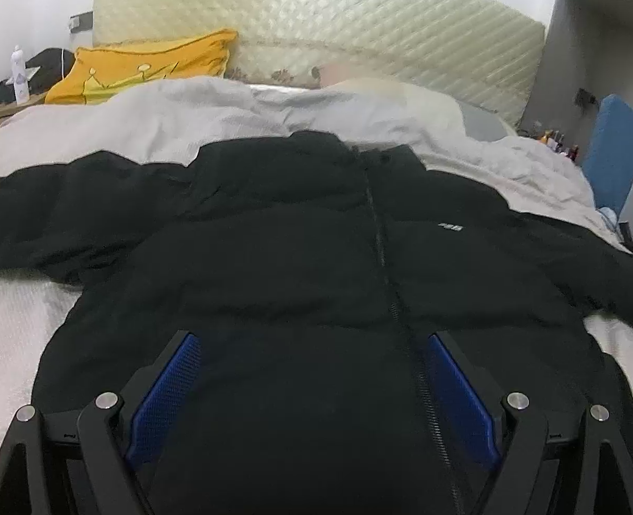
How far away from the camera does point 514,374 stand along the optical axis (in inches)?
7.64

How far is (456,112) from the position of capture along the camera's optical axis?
2.495 ft

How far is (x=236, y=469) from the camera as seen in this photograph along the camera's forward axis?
0.127 m

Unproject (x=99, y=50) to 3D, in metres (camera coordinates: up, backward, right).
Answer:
(0.695, -0.734, -0.739)

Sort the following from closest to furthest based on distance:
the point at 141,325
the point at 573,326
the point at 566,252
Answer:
1. the point at 141,325
2. the point at 573,326
3. the point at 566,252

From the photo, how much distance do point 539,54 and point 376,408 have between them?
1410mm

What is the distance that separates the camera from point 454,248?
31.3cm

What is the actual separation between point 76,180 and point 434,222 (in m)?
0.396

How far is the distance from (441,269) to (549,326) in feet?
0.428

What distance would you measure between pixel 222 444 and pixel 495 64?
1318 mm

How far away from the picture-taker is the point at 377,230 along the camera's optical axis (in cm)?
31.5

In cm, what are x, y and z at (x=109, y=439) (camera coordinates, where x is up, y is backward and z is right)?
(-4.4, -5.5, -4.9)

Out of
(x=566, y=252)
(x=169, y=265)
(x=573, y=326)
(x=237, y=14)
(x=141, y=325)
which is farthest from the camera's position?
(x=237, y=14)

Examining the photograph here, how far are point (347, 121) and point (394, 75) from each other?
557 millimetres

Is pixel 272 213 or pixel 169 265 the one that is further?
pixel 272 213

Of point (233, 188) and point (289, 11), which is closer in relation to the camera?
point (233, 188)

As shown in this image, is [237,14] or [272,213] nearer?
[272,213]

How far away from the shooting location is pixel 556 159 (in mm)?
706

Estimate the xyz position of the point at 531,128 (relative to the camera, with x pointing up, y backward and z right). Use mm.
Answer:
(547, -1077, 931)

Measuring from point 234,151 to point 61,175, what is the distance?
0.685ft

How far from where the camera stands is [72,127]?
461 mm

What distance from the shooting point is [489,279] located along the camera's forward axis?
283mm

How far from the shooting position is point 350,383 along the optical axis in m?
0.174
